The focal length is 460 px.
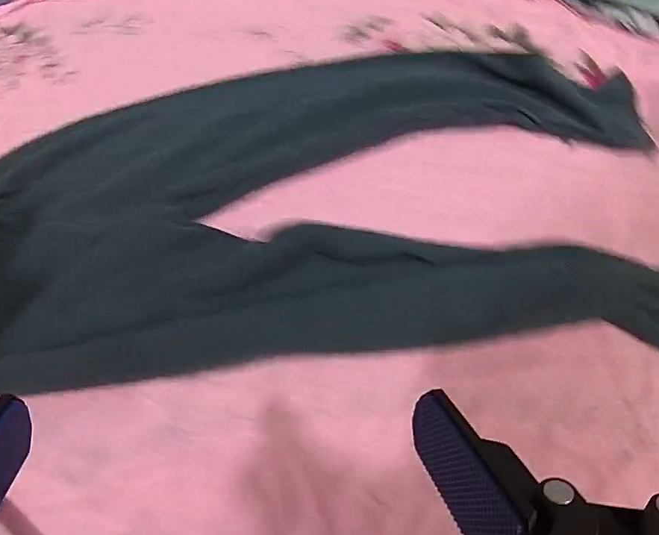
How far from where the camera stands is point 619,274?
289 mm

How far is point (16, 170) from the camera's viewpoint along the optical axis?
0.317m

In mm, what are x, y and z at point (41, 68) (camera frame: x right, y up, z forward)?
(-326, 241, 425)

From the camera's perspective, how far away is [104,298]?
0.849 ft

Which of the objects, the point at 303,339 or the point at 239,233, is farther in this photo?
the point at 239,233

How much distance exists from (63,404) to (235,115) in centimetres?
25.9

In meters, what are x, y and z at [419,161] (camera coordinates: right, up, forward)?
(0.072, 0.081, 0.347)

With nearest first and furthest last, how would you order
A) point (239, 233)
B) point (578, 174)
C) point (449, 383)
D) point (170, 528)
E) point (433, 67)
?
point (170, 528) → point (449, 383) → point (239, 233) → point (578, 174) → point (433, 67)

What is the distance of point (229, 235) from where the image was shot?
0.981ft

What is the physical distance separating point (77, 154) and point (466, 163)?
32.3 cm

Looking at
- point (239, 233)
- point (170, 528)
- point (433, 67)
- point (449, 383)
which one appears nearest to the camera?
point (170, 528)

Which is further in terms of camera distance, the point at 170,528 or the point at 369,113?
the point at 369,113

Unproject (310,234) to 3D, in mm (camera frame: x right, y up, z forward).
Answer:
(-12, 20, 280)

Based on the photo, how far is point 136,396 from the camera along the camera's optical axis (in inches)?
9.28

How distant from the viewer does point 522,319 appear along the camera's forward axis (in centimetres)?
27.1

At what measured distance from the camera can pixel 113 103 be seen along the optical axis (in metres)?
0.384

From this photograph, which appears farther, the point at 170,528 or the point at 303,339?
the point at 303,339

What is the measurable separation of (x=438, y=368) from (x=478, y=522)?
179 mm

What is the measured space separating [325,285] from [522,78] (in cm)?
28.8

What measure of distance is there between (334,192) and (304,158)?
0.035m

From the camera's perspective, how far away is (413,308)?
0.266 meters

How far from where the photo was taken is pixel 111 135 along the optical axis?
35.5cm
